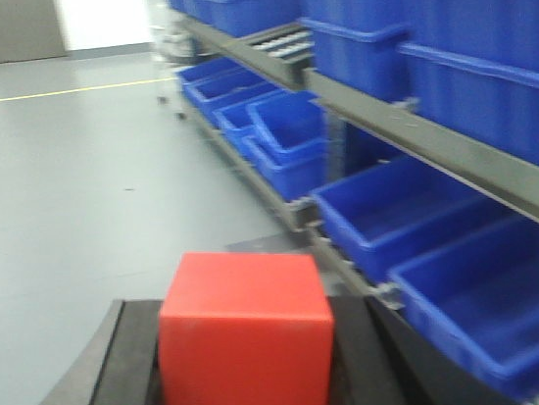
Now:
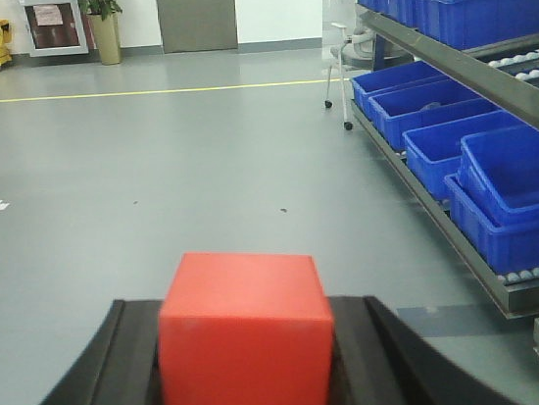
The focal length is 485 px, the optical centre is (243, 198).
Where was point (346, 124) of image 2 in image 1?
[180, 114]
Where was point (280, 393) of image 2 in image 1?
moved
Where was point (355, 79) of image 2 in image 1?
[178, 73]
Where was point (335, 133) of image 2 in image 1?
[171, 123]
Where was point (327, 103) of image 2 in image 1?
[162, 99]
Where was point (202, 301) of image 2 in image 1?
moved
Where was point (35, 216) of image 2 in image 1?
out of view
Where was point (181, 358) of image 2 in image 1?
moved
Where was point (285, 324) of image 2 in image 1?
moved
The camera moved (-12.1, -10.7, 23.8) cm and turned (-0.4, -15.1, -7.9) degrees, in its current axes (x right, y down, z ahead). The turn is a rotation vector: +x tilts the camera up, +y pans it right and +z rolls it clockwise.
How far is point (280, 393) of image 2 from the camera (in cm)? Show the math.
In image 1: it moved, so can't triangulate
Estimated depth: about 9.4 cm
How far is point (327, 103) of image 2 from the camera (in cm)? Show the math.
In image 1: (162, 99)
Lens distortion: small
Corrected for the turn = (162, 99) rotated by (0.4, 15.1, 7.9) degrees = (305, 95)
Disparity in x = 305 - 327 = -22 px
Pixels from centre = 305 - 243 = 62 px
Depth = (focal length * move right - pixels from centre * move ahead) / disparity = (485 * (-12.1) - 62 * 23.8) / (-22) = (-5868.5 - 1475.6) / (-22) = -7344.1 / (-22) = 333.8 cm
